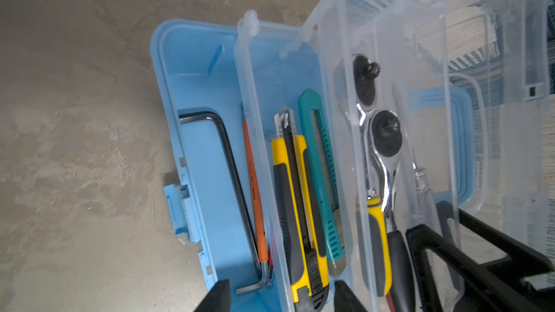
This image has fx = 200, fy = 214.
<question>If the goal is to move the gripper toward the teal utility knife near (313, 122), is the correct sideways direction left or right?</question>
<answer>right</answer>
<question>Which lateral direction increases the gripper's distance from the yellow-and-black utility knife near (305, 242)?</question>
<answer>left</answer>
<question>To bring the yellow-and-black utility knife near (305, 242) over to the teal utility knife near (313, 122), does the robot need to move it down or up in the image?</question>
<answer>up</answer>
